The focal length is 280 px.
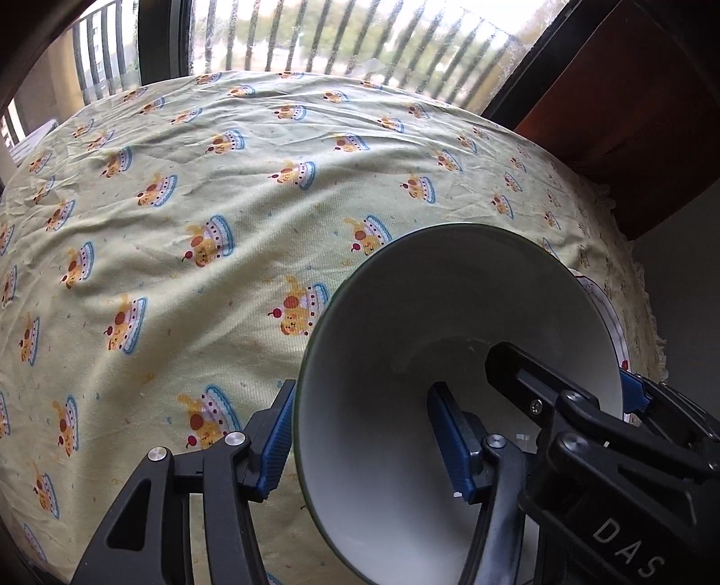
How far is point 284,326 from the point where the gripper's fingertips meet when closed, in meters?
0.061

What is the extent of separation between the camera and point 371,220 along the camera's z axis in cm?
20.7

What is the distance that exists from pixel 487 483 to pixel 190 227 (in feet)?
0.694

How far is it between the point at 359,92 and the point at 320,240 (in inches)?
10.67

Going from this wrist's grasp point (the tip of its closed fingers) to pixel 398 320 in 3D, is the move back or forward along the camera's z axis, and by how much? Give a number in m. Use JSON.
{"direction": "back", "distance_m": 0.028}

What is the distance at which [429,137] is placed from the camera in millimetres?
284

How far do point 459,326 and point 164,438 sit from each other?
6.56 inches

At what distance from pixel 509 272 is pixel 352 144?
216 millimetres

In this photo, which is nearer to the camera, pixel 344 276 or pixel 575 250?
pixel 344 276

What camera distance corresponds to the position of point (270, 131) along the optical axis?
214mm

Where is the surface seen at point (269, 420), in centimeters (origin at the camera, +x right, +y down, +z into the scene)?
(-3.2, 3.6, 8.5)

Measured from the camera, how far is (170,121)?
184mm

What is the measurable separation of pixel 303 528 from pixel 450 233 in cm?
16.7

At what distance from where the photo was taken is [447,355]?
0.387 feet

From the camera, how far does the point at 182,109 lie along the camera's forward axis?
7.65 inches

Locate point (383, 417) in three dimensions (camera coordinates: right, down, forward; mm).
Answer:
(8, 41, 105)

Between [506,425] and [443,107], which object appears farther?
[443,107]

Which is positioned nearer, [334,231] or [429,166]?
[334,231]

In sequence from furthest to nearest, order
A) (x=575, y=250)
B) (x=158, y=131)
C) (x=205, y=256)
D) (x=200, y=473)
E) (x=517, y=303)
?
(x=575, y=250)
(x=158, y=131)
(x=205, y=256)
(x=517, y=303)
(x=200, y=473)

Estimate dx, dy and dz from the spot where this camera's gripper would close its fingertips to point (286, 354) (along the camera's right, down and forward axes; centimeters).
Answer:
(-4.3, -1.2, 2.3)

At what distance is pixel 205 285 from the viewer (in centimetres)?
14.6

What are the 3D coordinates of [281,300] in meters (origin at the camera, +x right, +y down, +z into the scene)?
(-0.049, -0.009, 0.164)

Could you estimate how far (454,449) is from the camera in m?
0.078

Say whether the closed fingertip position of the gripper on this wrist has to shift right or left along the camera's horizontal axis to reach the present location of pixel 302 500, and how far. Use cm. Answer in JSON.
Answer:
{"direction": "left", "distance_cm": 3.4}

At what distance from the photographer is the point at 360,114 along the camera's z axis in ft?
0.866

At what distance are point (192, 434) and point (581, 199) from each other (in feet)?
2.379

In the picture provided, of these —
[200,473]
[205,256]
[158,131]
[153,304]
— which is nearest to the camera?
[200,473]
